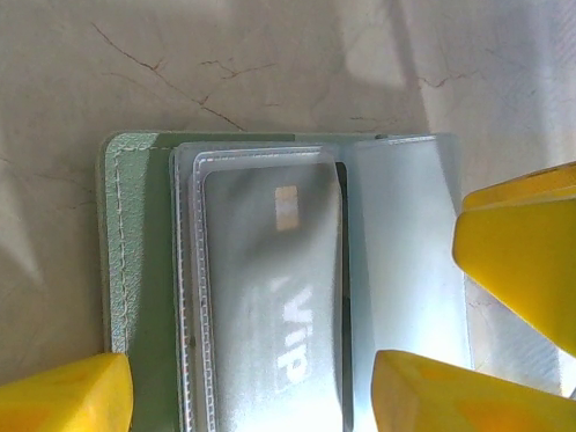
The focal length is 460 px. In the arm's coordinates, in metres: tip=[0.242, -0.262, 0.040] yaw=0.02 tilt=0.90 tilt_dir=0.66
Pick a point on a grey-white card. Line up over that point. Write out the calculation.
Grey-white card: pixel (271, 272)
Going straight down, the gripper lands at: (213, 363)
Error right in the image ≈ 0.017 m
Error up in the image ≈ 0.020 m
Image right, in the arm's axes = (cos(yaw), sin(yaw)) = (cos(0.02), sin(0.02)) = (1.000, 0.020)
Image up, in the arm's axes = (-sin(yaw), cos(yaw)) = (-0.020, 1.000)
Move = error right × image right + error up × image up = 0.017 × (1.000, 0.020) + 0.020 × (-0.020, 1.000) = (0.017, 0.020) m
New position = tip + move = (0.242, -0.262) + (0.017, 0.020) = (0.259, -0.242) m
Length of the move = √(0.017² + 0.020²) = 0.026 m
Lined up before the move (within 0.02 m)? 0.026 ≥ 0.02, so no
